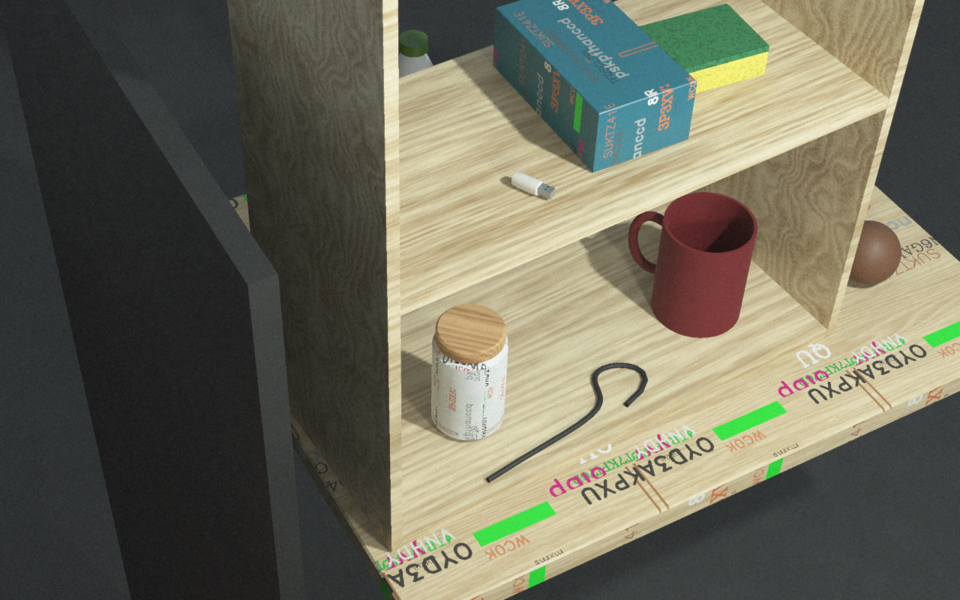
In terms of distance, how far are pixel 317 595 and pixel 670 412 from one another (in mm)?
851

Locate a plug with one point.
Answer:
[532,185]

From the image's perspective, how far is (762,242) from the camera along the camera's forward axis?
1.605 m

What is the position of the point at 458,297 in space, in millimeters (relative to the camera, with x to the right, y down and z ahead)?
(-22, -3, 1581)

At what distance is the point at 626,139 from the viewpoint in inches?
50.04

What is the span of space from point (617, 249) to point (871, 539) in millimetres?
860

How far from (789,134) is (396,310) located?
389mm

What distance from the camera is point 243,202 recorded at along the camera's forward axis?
1692mm

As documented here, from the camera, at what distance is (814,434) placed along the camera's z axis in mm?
1483

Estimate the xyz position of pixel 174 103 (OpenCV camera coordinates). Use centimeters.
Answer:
(-57.4, -37.0, 294.4)

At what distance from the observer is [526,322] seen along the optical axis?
1559mm

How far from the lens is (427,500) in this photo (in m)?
1.397

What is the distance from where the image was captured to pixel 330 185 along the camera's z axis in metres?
1.164

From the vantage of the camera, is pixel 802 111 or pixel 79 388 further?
pixel 79 388

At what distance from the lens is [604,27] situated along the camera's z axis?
131.8 centimetres

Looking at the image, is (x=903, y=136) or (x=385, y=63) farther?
(x=903, y=136)

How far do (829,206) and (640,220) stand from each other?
0.596 ft

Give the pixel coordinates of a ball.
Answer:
[875,254]

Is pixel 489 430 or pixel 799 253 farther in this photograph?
pixel 799 253
